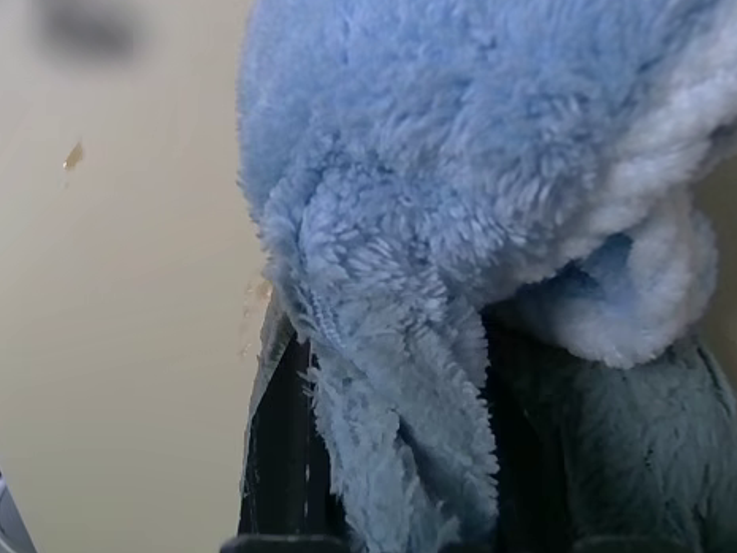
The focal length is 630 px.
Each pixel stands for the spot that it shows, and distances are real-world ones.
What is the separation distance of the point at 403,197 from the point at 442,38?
1.7 cm

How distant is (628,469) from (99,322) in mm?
149

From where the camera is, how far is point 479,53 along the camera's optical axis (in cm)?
6.6

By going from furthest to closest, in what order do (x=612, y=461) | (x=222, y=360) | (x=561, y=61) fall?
(x=222, y=360)
(x=612, y=461)
(x=561, y=61)

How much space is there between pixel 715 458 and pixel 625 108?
0.05m

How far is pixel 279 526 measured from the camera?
74 mm

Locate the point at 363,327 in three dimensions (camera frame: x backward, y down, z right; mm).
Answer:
(-70, 6, -1)

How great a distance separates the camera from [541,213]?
0.221 ft

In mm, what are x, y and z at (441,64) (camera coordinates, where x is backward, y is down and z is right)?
(-67, -23, 8)

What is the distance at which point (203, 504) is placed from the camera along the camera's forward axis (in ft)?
0.49

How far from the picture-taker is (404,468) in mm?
69

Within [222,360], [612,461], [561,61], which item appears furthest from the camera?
[222,360]

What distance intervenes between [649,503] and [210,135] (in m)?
0.14

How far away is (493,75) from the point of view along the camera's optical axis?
6.6 cm

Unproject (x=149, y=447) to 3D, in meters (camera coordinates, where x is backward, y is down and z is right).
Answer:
(-0.162, 0.045, -0.058)

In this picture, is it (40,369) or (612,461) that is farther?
(40,369)

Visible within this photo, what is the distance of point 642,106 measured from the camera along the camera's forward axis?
6.5 centimetres

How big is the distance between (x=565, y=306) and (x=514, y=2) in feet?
0.13

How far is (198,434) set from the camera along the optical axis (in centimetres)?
15.5

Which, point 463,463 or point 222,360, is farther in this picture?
point 222,360

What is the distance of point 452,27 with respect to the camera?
0.07 metres

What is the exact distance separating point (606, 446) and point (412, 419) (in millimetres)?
36

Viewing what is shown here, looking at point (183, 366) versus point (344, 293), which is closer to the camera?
point (344, 293)
